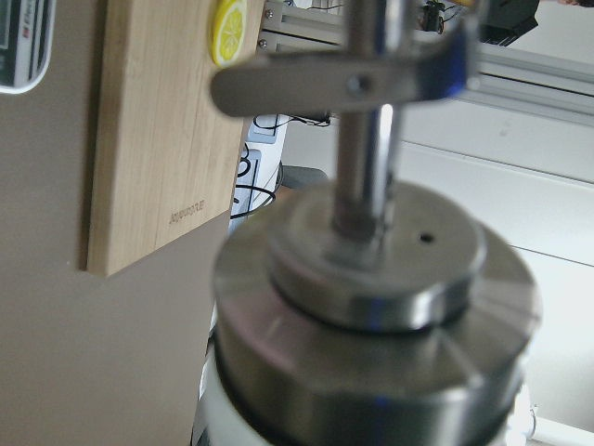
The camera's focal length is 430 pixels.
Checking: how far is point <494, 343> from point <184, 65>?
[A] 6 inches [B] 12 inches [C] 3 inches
B
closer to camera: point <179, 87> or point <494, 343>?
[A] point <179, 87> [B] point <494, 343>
B
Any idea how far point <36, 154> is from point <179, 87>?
5 inches.
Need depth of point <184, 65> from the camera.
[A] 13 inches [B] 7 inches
A
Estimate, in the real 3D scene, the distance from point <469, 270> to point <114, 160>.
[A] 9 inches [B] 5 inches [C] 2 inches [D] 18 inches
A
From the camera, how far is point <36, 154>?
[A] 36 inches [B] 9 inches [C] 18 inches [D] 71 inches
B
